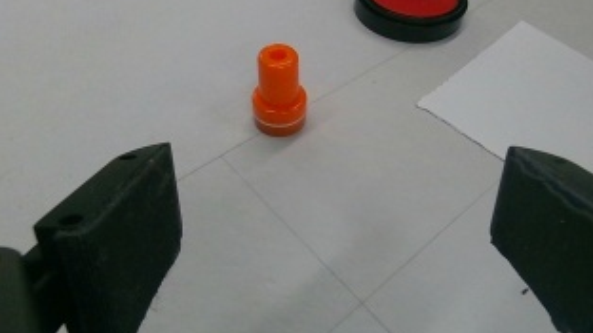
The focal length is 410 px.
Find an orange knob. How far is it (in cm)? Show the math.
Pixel: (280, 96)
Opposite edges: (279, 44), (279, 136)
Size in the image = 136 - 44 = 92 px
Real size ≈ 4.0 cm
Distance from the camera = focal length * real size / size in the image = 410 * 4.0 / 92 = 17.8 cm
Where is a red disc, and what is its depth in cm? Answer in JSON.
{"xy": [434, 0], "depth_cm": 24.8}
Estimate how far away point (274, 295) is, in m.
0.154
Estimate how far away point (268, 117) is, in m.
0.190
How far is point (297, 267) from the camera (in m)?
0.161
